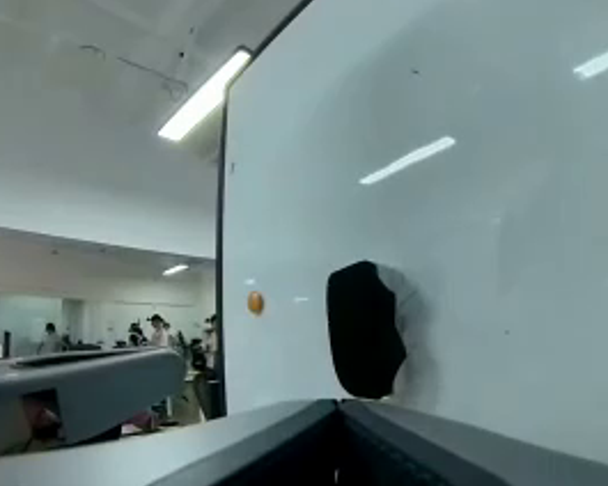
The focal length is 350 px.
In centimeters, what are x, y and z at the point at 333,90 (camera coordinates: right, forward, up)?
(3.4, 39.8, 18.6)

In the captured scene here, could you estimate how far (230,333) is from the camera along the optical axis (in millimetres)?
522

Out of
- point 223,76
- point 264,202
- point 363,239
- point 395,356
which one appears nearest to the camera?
point 395,356

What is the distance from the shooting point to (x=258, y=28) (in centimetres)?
248.0

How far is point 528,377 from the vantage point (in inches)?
7.81

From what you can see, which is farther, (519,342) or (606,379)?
(519,342)

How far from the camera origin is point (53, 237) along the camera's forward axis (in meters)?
3.23

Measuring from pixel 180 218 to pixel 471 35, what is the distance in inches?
155.05

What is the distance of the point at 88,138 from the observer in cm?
319.3

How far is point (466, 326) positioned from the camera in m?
0.24

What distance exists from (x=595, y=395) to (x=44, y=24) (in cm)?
351.0

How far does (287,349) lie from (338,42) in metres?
0.39

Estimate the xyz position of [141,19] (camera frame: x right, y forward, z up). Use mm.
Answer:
(-1286, 2283, 1699)

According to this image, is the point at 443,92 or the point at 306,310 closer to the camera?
the point at 443,92

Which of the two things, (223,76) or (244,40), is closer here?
(223,76)

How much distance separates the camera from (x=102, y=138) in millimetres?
3277

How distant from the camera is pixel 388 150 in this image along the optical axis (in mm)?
320

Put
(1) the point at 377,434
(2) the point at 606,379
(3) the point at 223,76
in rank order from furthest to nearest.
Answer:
(3) the point at 223,76, (2) the point at 606,379, (1) the point at 377,434

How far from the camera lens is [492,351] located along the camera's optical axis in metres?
0.22

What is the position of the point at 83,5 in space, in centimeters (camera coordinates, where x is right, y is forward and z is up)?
(-168.9, 207.6, 174.4)

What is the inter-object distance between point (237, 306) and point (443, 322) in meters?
0.33

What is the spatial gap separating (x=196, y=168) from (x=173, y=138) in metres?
1.27

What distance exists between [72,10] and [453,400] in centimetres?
324.5
